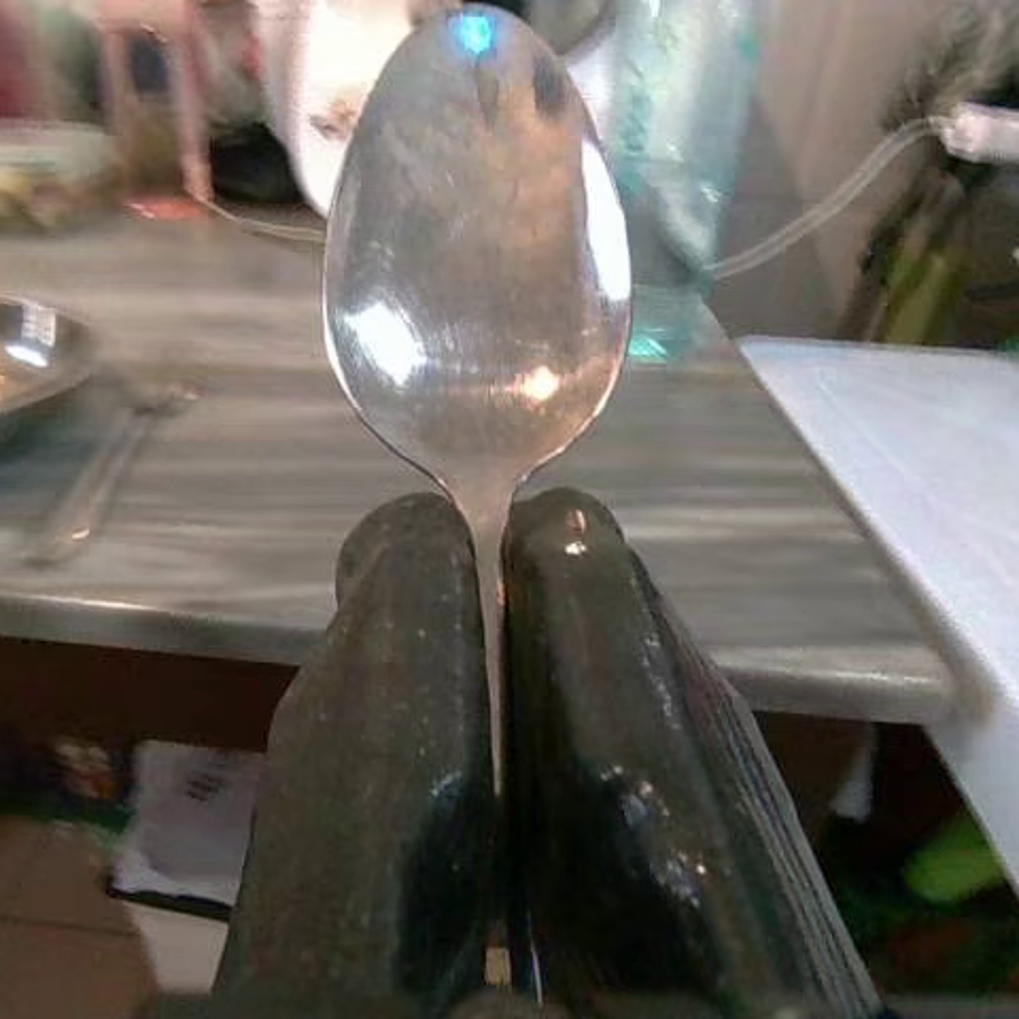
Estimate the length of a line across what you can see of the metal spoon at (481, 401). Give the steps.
True size ≈ 3.5 cm
Edges: (347, 401), (608, 401)
Size in the image = 608 − 347 = 261 px
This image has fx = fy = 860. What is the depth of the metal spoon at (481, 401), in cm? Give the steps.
Distance = focal length × true size ÷ size in the image = 860 × 3.5 ÷ 261 = 11.5 cm
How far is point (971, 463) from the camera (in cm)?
36.9
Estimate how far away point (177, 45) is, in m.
0.66
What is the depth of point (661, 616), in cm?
7.1
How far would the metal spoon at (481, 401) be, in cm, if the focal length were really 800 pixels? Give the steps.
Distance = focal length × true size ÷ size in the image = 800 × 3.5 ÷ 261 = 10.7 cm
